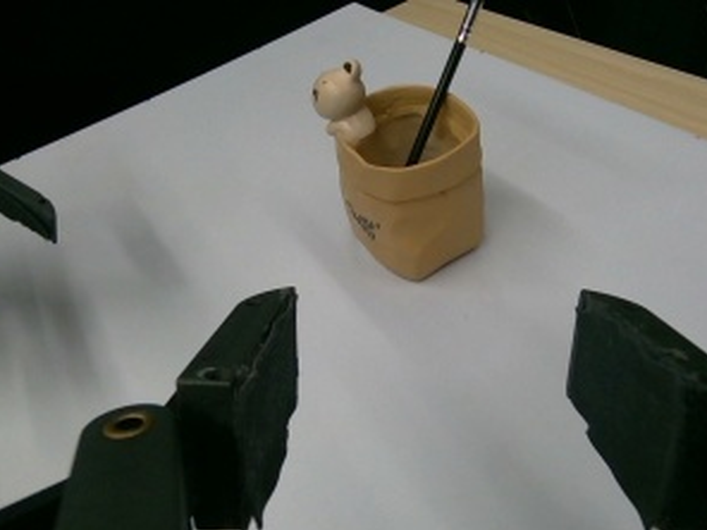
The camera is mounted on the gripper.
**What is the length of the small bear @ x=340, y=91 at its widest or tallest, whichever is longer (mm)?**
Roughly 34 mm.

